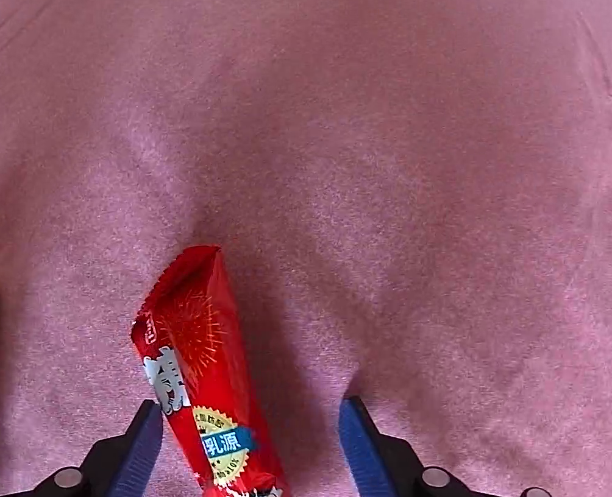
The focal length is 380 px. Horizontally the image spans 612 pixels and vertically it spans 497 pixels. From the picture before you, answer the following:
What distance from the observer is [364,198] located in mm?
142

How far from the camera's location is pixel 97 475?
64mm

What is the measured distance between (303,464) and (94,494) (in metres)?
0.075

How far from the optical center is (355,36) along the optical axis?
168 mm

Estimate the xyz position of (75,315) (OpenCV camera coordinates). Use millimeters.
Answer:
(-88, 23, 122)

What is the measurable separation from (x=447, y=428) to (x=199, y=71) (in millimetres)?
182

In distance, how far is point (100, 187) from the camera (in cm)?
13.6

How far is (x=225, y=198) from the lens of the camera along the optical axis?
0.452 ft

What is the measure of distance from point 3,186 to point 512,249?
0.761 feet

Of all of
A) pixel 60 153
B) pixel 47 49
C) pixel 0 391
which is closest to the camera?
pixel 0 391

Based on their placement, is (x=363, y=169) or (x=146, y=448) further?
(x=363, y=169)

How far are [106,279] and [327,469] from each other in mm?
108

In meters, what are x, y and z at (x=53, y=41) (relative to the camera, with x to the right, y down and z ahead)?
(-0.141, -0.134, 0.162)

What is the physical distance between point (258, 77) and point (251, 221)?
0.070 meters

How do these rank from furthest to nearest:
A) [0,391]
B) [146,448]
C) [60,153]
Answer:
[60,153] > [0,391] > [146,448]

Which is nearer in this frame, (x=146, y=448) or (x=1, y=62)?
(x=146, y=448)

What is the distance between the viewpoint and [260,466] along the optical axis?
0.092 m

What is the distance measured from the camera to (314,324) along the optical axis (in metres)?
0.127

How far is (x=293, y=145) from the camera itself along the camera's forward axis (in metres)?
0.146

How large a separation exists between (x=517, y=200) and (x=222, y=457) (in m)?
0.157

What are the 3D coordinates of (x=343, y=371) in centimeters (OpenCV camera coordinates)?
(1.4, 4.2, 12.4)

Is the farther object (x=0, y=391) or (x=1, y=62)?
(x=1, y=62)

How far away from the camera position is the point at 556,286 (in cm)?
14.1
